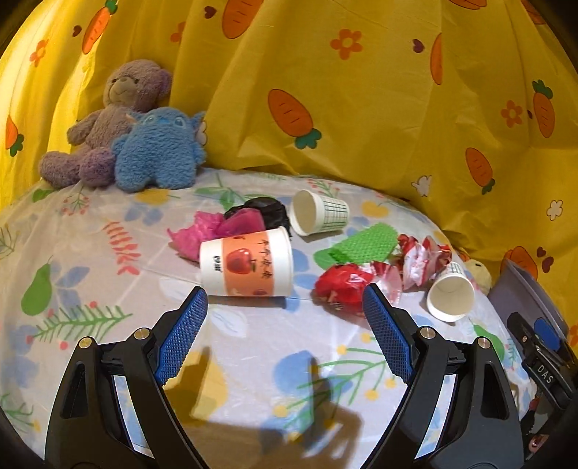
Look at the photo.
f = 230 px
Query: I'm trying to tell which is farther from the camera, the point at (312, 291) or the point at (193, 56).
Result: the point at (193, 56)
Query: Figure out whether the point at (295, 278) or the point at (171, 61) is nearer the camera.
Result: the point at (295, 278)
Query: What distance is the point at (441, 170) from the camera at? A rough figure will do. Spell it out.
Result: forty-six centimetres
Query: Quick one: depth of the point at (149, 75)? A rough figure will do. Spell it out.
Result: thirty-five centimetres
